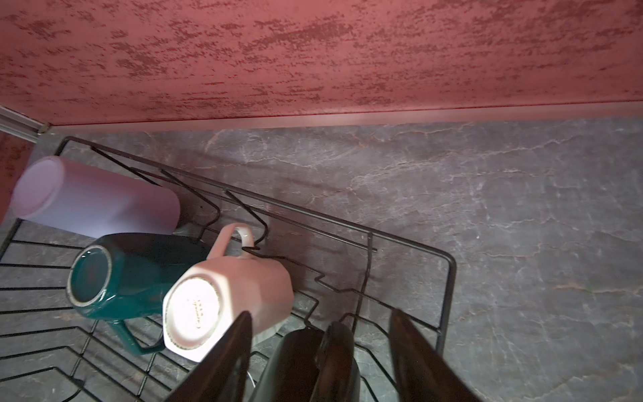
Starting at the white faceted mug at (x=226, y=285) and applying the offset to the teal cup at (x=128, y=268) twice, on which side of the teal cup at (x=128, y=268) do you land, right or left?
left
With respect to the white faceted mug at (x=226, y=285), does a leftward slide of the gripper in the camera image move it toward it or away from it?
toward it
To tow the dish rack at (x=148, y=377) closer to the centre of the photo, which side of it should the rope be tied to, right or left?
right
